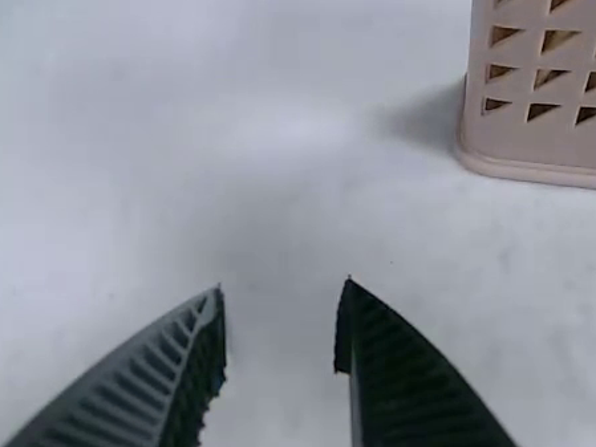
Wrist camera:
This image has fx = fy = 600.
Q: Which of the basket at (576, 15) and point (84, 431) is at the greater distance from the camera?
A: I'd go with the basket at (576, 15).
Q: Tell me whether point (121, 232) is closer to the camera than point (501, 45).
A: Nope
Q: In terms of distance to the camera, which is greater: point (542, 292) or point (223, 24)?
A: Point (223, 24) is farther.
